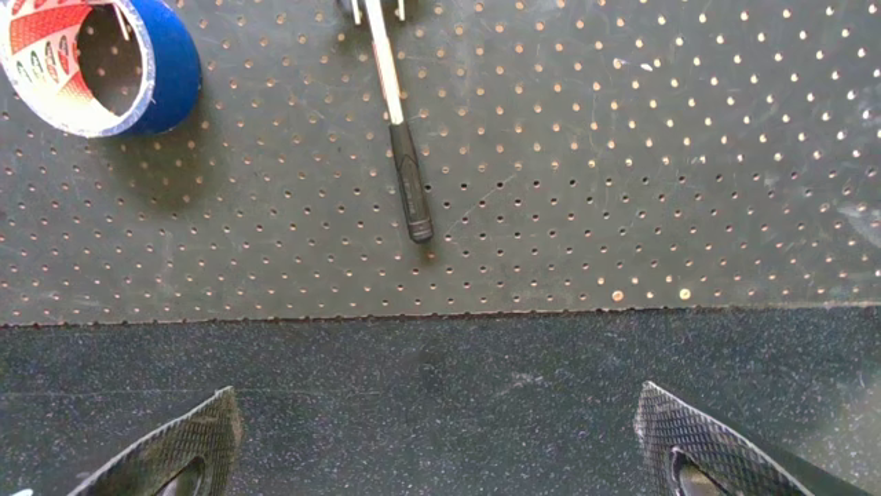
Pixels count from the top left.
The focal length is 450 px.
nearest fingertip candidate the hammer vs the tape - The hammer.
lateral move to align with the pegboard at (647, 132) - 137 mm right.
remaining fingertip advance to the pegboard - 234 mm.
